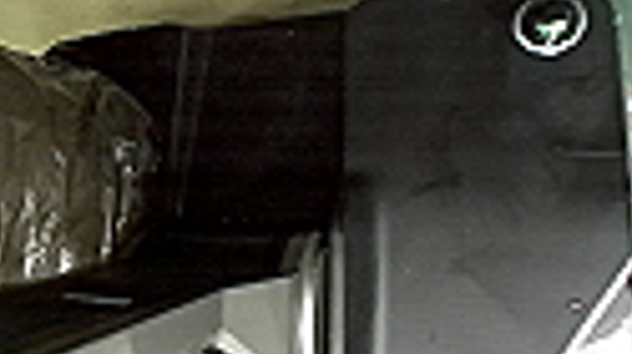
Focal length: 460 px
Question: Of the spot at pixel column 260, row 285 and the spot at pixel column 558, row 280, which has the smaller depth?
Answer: the spot at pixel column 260, row 285

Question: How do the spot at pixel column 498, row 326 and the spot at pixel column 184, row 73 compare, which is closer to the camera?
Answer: the spot at pixel column 498, row 326

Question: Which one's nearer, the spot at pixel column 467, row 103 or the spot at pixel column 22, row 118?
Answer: the spot at pixel column 22, row 118

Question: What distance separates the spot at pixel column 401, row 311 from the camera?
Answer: 39.8 cm

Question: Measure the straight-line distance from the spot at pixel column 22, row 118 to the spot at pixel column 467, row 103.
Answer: 35.3 cm

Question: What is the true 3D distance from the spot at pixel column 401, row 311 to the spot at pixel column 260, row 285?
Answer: 16.2 cm

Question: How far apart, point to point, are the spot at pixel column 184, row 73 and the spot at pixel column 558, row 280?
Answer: 41.2 cm

